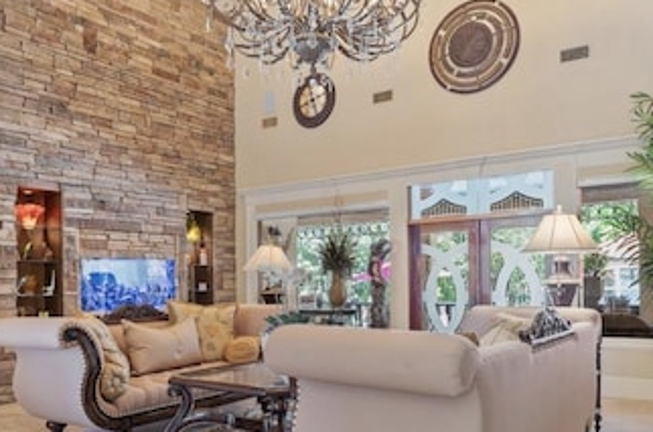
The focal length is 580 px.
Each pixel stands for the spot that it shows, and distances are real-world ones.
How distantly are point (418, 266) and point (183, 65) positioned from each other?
4.01 metres

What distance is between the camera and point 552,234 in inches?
170

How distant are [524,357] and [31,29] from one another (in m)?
5.87

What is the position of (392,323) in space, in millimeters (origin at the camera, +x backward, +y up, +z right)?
(-6936, -1333, 801)

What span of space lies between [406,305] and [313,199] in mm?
1917

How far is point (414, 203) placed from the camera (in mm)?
6974

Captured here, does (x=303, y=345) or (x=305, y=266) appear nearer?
(x=303, y=345)

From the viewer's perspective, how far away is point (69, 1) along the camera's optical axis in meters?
6.48

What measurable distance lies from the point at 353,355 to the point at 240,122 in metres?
6.69

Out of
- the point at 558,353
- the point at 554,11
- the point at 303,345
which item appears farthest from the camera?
the point at 554,11

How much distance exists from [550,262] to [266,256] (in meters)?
2.92

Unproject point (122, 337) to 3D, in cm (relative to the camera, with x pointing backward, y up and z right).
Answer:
(-429, -94, -156)

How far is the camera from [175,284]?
7.35 metres

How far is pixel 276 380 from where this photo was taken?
332 cm

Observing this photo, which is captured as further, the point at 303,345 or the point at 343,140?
the point at 343,140

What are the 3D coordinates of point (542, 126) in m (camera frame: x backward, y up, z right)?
(-6.18, 0.88, 2.22)

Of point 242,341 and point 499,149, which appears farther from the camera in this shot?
point 499,149

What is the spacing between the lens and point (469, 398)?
2065 millimetres

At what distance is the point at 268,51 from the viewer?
4260 mm

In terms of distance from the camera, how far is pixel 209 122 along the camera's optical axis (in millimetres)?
8167

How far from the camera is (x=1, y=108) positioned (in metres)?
5.73

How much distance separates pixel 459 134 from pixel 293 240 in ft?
8.57

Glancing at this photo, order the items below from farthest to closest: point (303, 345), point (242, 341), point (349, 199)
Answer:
point (349, 199)
point (242, 341)
point (303, 345)
